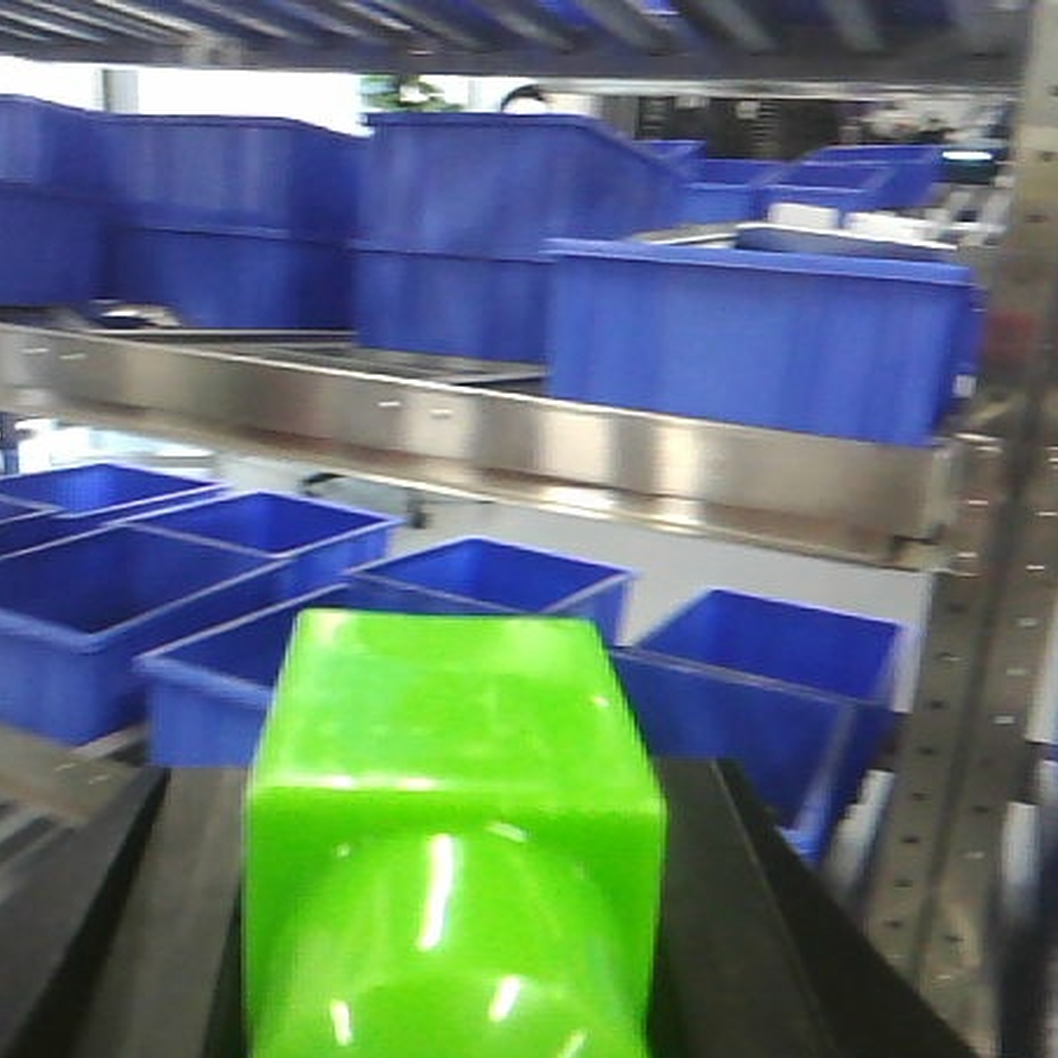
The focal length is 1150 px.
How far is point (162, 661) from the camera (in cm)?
140.6
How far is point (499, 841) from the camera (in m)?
0.088
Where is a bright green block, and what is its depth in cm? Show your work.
Pixel: (450, 869)
Edges: (244, 865), (663, 869)
Size in pixels = sqrt((663 - 244)^2 + (869 - 865)^2) = 419 px
Real size ≈ 3.2 cm
Depth = focal length * real size / size in pixels = 1150 * 3.2 / 419 = 8.8 cm
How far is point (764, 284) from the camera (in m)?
1.003
